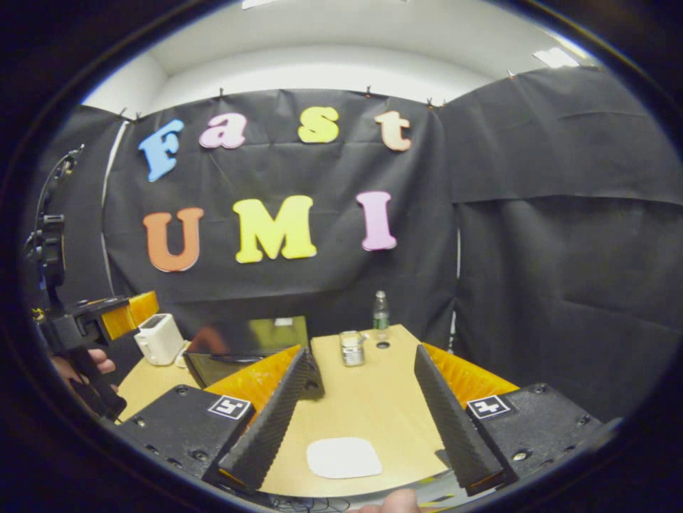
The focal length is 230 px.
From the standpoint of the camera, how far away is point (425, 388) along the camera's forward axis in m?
0.10

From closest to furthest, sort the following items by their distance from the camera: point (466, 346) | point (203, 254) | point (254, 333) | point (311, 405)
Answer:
point (311, 405) → point (254, 333) → point (203, 254) → point (466, 346)

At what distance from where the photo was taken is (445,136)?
1.10 metres

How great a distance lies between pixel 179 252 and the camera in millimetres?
819

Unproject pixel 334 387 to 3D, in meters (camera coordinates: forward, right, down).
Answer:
(0.546, -0.030, 0.422)

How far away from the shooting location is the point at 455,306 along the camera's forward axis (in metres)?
1.16

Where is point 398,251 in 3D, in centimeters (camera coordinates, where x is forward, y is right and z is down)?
(108.5, 27.6, -2.6)

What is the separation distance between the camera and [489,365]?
853 millimetres

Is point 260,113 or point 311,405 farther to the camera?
point 260,113

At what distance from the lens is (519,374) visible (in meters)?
0.65

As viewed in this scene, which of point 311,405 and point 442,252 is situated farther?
point 442,252

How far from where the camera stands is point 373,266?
3.478ft

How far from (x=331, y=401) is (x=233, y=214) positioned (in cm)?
88.7

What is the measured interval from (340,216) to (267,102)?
0.82m

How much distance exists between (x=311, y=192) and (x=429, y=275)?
75.3 centimetres

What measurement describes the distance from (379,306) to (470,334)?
0.64 m

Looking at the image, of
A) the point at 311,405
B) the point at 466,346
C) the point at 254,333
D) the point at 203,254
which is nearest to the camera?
the point at 311,405

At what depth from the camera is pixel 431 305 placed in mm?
1137

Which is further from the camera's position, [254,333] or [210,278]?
[210,278]

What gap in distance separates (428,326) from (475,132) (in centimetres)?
124.4

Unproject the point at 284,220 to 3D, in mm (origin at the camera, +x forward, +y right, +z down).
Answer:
(968, -250, -179)

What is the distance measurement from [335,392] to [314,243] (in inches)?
27.15

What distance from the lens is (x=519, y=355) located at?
2.252 ft
